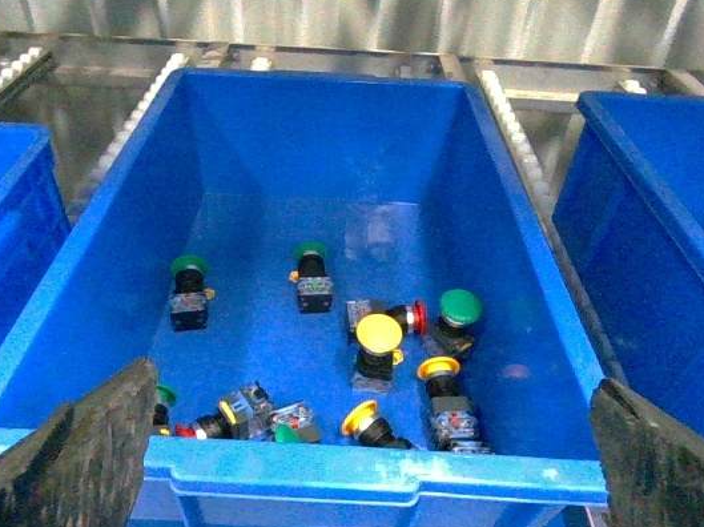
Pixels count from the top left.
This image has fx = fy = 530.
How much more distant than the yellow button near <378, 334> is the red button near <415, 318>?

~0.090 m

Estimate the distance from the camera to the spot at pixel <316, 442>.

~0.438 m

how far between the spot at pixel <160, 430> and the yellow button near <378, 334>

~0.200 m

